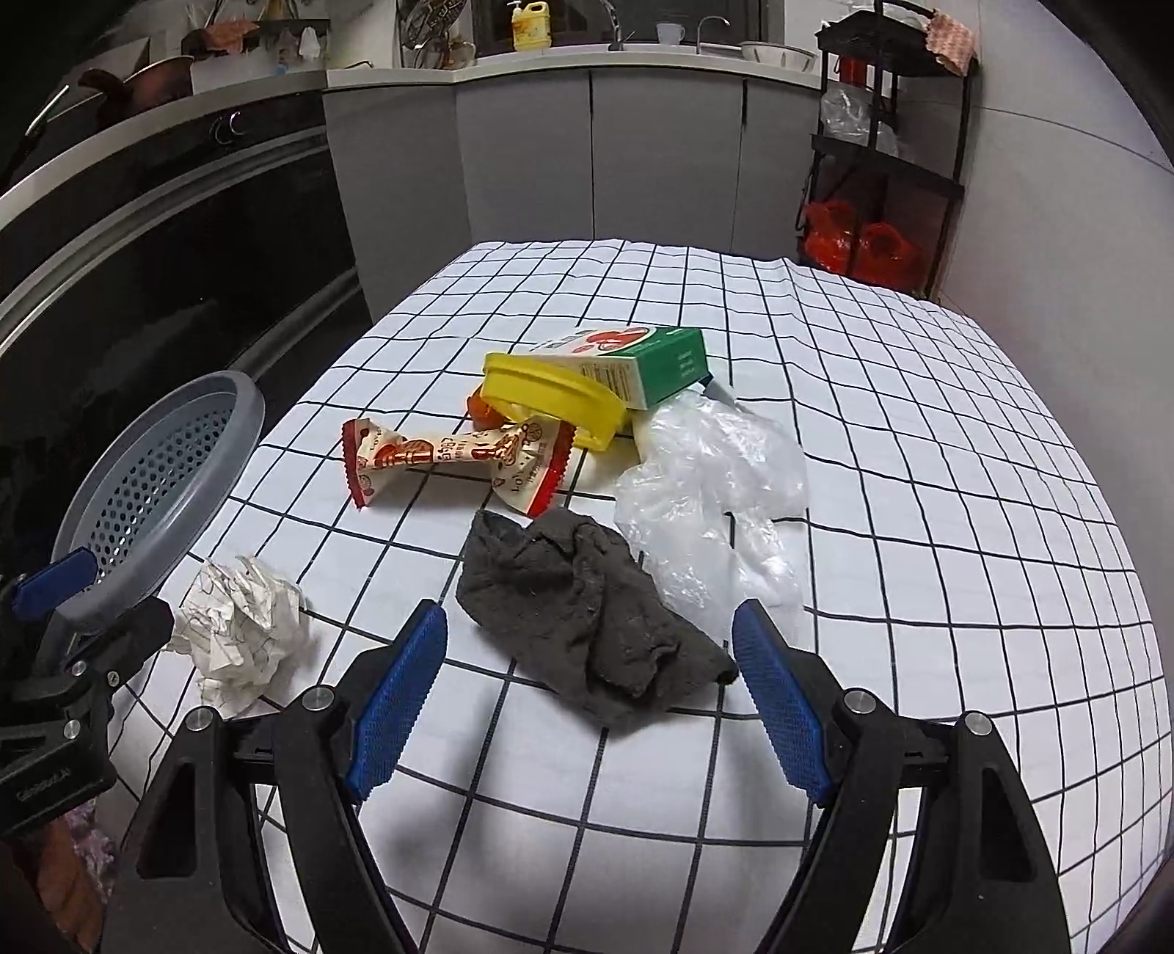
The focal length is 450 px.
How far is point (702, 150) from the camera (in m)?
0.79
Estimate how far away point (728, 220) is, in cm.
91.6
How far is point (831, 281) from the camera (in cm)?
42.6
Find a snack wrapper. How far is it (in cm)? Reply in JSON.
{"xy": [527, 455], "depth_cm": 20.1}
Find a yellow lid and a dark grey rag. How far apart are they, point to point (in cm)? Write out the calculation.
Yellow lid: pixel (519, 385), depth ≈ 18.8 cm
Dark grey rag: pixel (556, 591), depth ≈ 13.6 cm
Offset across the image ≈ 7.9 cm
Depth offset = 18.8 − 13.6 = 5.2 cm
Total distance = √(offset across the image² + depth offset²) = √(7.9² + 5.2²) = 9.5 cm
